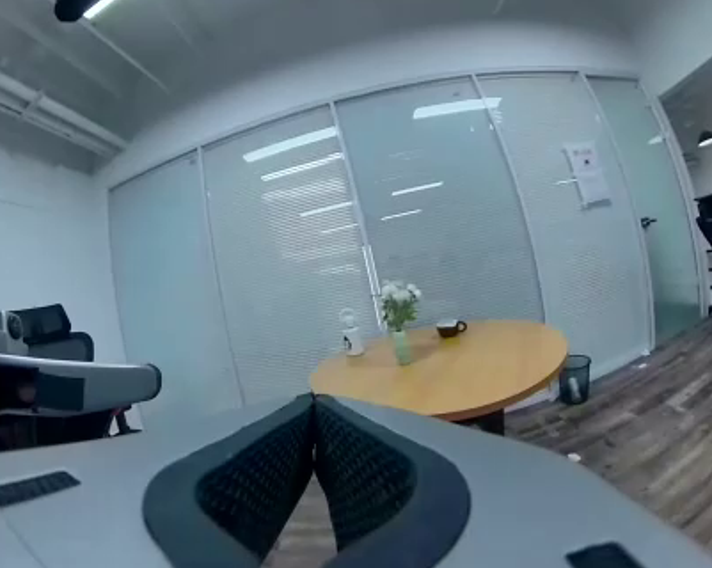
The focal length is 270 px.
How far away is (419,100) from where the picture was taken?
1626mm

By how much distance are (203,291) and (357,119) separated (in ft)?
5.35

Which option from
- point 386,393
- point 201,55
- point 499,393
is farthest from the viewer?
point 201,55

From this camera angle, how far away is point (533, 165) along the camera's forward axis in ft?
5.24

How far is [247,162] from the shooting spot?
1.69 metres

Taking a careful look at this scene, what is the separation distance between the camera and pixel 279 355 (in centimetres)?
171.2

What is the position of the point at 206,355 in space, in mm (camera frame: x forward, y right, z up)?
(1733, -1066, -538)

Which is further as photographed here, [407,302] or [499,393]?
[407,302]

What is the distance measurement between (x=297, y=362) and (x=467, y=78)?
7.682ft

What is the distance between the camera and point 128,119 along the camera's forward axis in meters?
1.70

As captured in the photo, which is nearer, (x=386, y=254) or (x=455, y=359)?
(x=455, y=359)

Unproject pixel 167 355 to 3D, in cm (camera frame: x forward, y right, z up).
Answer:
(174.7, -143.8, -58.3)

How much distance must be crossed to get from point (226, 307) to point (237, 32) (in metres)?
2.39

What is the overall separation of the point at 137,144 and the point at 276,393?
239.8 cm

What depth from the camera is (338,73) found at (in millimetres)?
1639

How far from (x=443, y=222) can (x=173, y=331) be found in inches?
81.37

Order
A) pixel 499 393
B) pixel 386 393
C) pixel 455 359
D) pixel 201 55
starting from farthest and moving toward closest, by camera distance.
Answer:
pixel 201 55, pixel 455 359, pixel 386 393, pixel 499 393

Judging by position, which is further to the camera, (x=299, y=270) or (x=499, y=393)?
(x=299, y=270)

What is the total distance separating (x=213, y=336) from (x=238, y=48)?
7.820ft

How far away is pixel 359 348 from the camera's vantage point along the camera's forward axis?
1.23 m

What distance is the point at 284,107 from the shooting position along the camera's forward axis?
1.66 m

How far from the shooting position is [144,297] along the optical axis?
1743 mm

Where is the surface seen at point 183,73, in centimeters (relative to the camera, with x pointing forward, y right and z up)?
(167.4, -147.8, 187.6)
